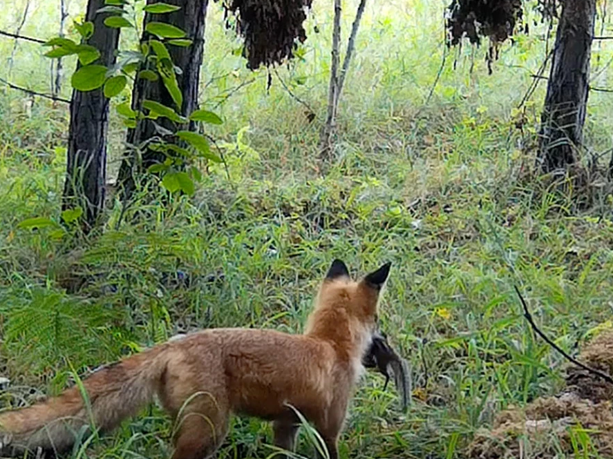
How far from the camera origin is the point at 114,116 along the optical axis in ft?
32.4

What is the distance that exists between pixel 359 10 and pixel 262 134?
1432 millimetres

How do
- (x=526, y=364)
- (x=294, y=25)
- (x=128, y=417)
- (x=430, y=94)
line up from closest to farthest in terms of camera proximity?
(x=128, y=417) < (x=526, y=364) < (x=294, y=25) < (x=430, y=94)

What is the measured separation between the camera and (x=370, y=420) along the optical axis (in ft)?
15.0

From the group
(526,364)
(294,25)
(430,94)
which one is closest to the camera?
(526,364)

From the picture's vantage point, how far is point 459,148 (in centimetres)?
871

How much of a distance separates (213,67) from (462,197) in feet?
13.2

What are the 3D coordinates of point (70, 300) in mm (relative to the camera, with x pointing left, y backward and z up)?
(1213, -5253, -365)

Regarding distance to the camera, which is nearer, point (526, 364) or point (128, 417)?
point (128, 417)

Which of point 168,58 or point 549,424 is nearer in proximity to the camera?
point 549,424

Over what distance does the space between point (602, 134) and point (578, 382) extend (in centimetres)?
538

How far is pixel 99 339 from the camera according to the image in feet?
16.5

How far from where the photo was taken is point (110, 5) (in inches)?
203

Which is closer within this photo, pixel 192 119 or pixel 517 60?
pixel 192 119

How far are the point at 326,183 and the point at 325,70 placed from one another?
9.24 ft

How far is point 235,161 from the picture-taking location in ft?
26.8

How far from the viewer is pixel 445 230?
7111 mm

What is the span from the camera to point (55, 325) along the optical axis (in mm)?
4985

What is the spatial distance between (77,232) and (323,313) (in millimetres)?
2417

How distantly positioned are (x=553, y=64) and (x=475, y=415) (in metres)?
4.36

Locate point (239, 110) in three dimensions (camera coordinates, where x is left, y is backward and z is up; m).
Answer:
(0.66, -10.00, 1.17)

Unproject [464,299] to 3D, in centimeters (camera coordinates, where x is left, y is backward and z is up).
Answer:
(-90, -589, -40)

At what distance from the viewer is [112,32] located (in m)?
5.94
